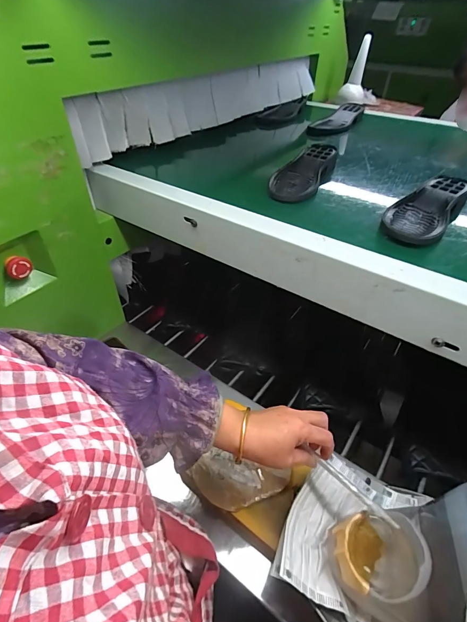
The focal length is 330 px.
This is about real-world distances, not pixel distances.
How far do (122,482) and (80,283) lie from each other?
1.680 feet

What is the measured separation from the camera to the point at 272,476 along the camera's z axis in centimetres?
49.8

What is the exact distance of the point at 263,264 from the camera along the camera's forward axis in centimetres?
47.3

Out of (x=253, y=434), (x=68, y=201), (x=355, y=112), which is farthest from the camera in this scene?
(x=355, y=112)

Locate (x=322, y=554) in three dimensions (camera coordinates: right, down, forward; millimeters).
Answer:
(113, 309, 416)

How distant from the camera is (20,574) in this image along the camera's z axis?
0.510ft

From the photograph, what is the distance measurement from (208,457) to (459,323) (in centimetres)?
38.7

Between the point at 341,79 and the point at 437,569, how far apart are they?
4.543 ft

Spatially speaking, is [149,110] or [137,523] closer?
[137,523]

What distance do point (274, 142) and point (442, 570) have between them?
966mm

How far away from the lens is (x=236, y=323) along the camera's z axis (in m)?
0.94

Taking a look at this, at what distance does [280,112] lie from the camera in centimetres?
93.9

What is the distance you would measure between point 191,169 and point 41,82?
382 mm

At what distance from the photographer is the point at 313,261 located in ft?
1.38

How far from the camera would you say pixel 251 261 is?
0.48 metres

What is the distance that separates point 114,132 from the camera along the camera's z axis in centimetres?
62.0

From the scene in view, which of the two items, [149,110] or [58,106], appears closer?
[58,106]

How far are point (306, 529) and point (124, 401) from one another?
0.944ft

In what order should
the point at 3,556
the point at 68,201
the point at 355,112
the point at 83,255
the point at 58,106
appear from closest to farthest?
the point at 3,556 < the point at 58,106 < the point at 68,201 < the point at 83,255 < the point at 355,112

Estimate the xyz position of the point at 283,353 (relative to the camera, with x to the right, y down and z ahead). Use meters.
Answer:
(0.147, 0.127, 0.968)

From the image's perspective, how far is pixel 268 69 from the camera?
2.903 ft

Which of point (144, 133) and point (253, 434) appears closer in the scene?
point (253, 434)

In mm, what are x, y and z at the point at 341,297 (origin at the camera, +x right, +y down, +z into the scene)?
(139, -17, 424)
